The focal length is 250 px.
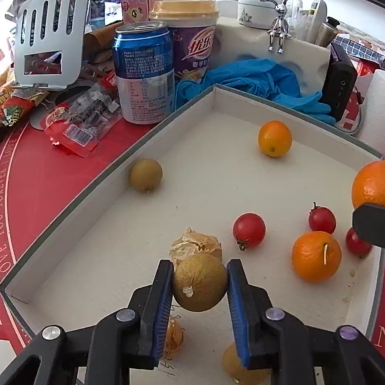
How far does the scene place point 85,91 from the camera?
0.282 meters

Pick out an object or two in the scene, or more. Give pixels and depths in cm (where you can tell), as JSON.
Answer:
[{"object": "brown longan", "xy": [200, 282], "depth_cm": 10.0}, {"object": "purple cup", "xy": [188, 40], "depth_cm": 24.1}, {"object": "husked physalis", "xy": [196, 243]}, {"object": "blue can", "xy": [144, 73], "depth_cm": 22.4}, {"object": "kumquat", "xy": [274, 138], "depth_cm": 21.8}, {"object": "white tray", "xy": [108, 188], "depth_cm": 18.7}]

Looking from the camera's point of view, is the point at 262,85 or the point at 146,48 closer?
the point at 146,48

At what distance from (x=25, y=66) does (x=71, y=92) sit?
88mm

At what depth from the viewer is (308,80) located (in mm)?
271

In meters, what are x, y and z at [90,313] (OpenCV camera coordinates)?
(-0.068, 0.079, 0.141)

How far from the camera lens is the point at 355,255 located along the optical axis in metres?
0.168

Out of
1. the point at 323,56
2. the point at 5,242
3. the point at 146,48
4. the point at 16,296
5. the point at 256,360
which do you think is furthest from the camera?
the point at 323,56

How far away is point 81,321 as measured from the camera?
0.448 ft

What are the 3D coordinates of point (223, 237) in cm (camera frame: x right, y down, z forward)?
(2.3, 3.3, 18.0)

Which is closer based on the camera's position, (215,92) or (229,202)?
(229,202)

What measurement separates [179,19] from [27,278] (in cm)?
27.3

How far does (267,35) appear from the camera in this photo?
0.821ft

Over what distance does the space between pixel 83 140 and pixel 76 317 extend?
0.184 meters

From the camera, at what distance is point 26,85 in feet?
0.891

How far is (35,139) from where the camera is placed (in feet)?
0.898

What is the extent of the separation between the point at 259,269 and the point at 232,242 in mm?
28

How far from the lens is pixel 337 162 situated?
24.0 centimetres
